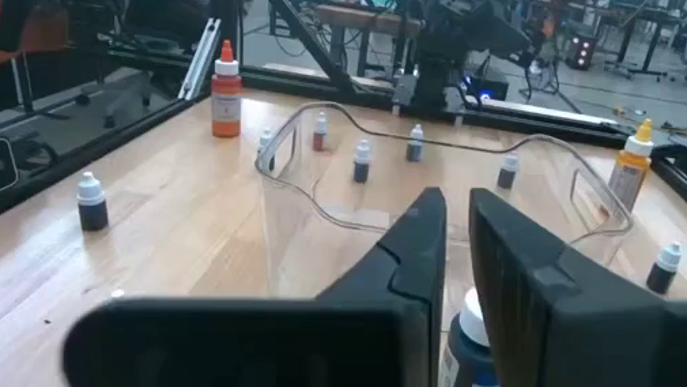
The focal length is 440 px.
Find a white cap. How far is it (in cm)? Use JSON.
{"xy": [471, 323], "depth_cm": 21.0}
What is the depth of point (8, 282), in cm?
29.6
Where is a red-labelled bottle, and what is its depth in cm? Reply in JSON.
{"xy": [226, 78], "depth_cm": 53.6}
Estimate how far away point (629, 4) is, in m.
3.774
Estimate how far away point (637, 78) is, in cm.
392.7
